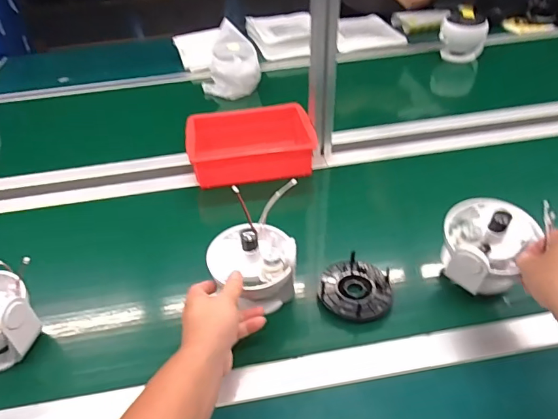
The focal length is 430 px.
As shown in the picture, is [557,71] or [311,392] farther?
[557,71]

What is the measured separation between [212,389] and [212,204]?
492 millimetres

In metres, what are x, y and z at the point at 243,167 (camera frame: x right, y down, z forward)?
(-0.068, -0.081, 0.823)

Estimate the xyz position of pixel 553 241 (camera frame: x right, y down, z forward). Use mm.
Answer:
(319, 38, 515)

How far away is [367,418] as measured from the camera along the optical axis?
48.6cm

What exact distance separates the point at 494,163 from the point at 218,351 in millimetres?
1475

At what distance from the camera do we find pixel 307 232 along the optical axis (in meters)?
1.084

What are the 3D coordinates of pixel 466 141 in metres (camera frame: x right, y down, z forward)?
(0.710, -0.258, 1.669)

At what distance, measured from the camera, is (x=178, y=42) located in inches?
49.86

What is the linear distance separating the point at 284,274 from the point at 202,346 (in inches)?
6.53

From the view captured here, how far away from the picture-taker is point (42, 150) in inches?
48.09

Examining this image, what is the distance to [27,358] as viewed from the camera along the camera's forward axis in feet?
1.843

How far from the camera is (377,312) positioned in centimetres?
58.7

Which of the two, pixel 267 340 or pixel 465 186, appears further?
pixel 465 186

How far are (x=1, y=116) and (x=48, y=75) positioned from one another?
286mm

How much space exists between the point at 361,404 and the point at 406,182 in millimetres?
1461

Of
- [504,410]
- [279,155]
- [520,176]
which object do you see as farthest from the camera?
[520,176]

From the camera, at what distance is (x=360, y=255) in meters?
1.981

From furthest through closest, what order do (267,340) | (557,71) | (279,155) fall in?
(557,71), (279,155), (267,340)

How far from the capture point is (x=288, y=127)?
0.914 metres

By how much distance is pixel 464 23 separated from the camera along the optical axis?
118.3 centimetres

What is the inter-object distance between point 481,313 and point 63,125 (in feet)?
3.839

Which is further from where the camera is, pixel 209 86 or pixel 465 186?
pixel 465 186
